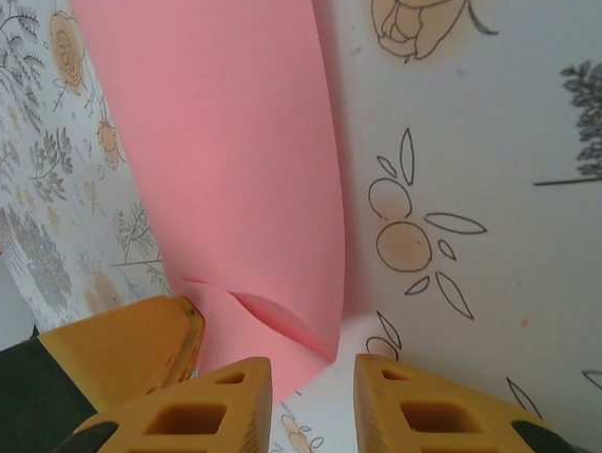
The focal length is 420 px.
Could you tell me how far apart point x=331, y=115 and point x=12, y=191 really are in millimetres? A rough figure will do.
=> Roughly 348 millimetres in a straight line.
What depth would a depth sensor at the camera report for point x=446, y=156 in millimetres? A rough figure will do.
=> Close to 69 millimetres.
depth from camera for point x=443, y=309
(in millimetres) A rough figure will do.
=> Maybe 81 millimetres.
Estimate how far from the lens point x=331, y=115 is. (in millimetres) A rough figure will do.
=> It's roughly 83 millimetres from the lens.
